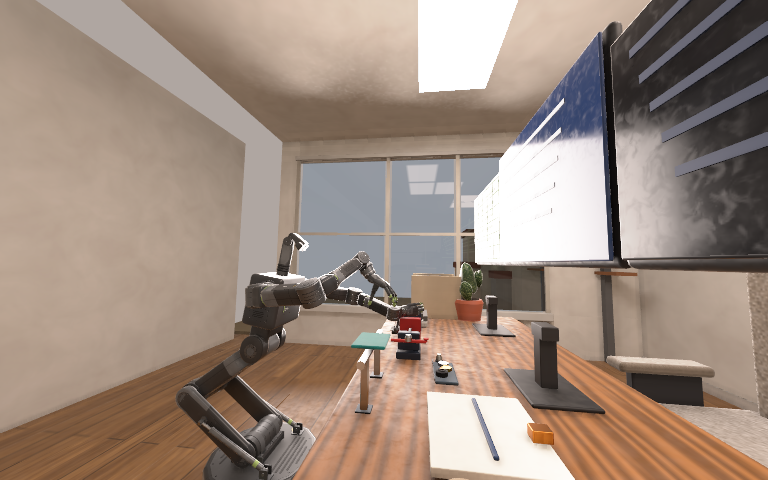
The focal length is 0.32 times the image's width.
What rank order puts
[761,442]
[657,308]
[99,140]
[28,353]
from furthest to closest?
[657,308]
[99,140]
[28,353]
[761,442]

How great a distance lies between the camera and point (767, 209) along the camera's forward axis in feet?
1.02

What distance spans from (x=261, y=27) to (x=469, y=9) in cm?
162.9

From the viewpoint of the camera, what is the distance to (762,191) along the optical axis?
1.038ft

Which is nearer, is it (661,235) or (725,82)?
(725,82)

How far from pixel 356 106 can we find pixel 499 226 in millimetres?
2485

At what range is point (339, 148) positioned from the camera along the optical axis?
4.20 meters

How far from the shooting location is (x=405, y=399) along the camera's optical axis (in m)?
0.94

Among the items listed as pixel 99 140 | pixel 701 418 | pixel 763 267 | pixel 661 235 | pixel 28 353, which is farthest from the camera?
pixel 99 140

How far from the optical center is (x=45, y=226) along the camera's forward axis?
208.4cm

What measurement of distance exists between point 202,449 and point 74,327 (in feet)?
5.31

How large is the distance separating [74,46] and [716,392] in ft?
21.12

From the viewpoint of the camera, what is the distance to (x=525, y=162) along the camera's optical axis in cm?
115.6

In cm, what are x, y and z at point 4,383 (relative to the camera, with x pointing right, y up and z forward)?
(-261.5, -98.9, 188.3)

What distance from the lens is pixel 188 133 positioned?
3.36 metres

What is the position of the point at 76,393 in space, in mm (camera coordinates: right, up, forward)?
(-2565, -1280, 2278)

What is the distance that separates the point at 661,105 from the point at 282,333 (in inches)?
64.52

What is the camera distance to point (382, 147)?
4.11 meters

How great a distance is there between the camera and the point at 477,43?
232.0 cm

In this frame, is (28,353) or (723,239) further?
(28,353)

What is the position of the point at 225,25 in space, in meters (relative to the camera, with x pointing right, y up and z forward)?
(-1.271, 1.720, 2.190)

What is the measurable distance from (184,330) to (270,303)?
3058 mm

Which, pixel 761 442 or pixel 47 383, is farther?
pixel 47 383
